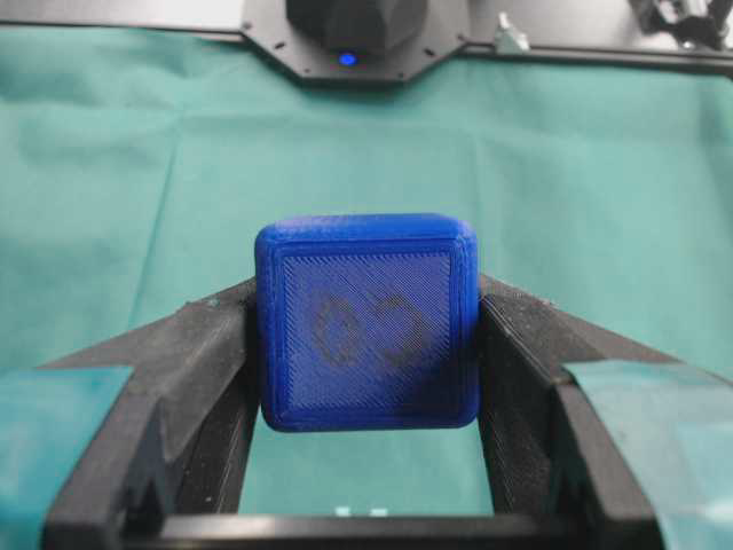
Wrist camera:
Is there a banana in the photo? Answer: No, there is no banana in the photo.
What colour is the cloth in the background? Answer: The cloth is green.
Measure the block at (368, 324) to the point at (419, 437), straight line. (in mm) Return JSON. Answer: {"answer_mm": 328}
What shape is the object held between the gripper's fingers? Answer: A cube with rounded edges.
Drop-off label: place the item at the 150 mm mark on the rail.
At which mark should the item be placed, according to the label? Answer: The 150 mm mark.
